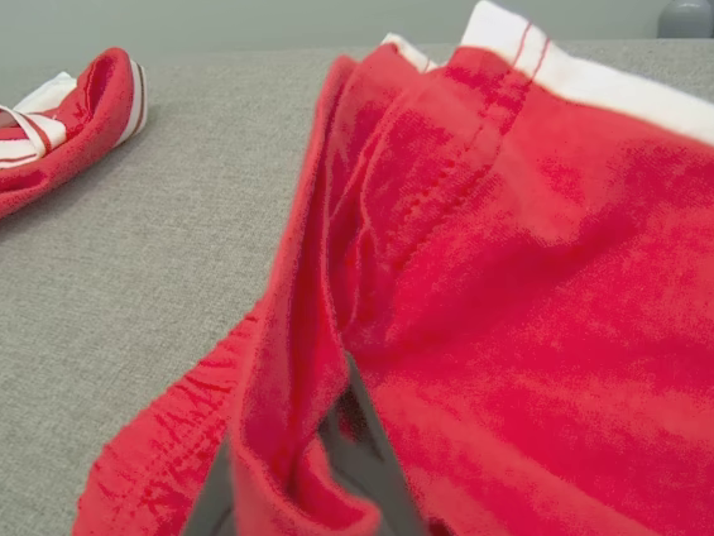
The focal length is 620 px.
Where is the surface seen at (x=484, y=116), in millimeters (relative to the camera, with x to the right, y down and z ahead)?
(28, -33, 144)

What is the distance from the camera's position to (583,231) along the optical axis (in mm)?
139

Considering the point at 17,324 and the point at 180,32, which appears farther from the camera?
the point at 180,32

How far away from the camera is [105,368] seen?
7.99 inches

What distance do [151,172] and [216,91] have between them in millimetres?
71

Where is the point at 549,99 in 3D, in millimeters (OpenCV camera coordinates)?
(43, -38, 150)

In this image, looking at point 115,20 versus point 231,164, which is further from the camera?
point 115,20

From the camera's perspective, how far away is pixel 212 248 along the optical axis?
233 mm

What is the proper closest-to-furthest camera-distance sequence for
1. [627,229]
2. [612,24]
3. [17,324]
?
1. [627,229]
2. [17,324]
3. [612,24]

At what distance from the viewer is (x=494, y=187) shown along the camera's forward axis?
0.14m

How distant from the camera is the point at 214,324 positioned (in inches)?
8.08

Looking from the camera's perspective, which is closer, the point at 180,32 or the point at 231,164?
the point at 231,164

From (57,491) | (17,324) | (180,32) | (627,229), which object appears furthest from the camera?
(180,32)

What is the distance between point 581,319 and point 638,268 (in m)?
0.02

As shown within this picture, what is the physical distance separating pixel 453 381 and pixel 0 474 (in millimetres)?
149

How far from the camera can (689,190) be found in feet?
0.47

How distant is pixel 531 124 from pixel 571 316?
0.04m

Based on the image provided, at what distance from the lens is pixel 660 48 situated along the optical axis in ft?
0.93

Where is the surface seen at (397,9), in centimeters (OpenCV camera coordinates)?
(3.7, -24.3, 61.5)

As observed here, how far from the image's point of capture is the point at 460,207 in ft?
0.44

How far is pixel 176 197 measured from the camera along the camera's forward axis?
263 millimetres

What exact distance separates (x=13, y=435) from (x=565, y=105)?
0.19m

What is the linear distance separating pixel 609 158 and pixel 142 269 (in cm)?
16.6
